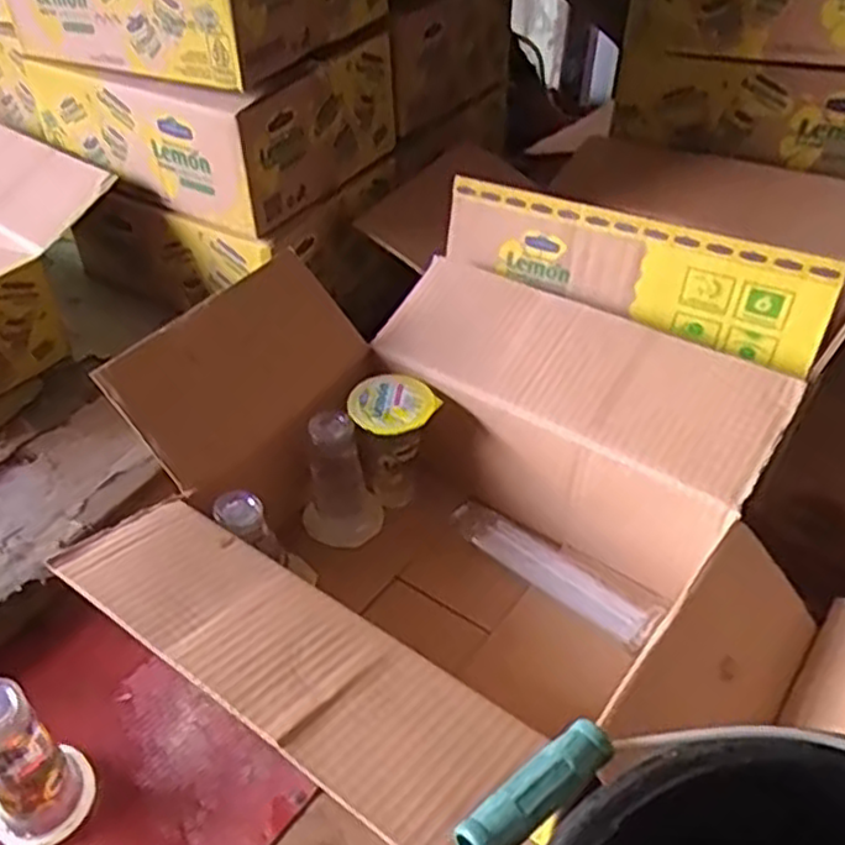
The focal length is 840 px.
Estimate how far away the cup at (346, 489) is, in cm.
73.7
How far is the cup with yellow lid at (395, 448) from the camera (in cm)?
75.2
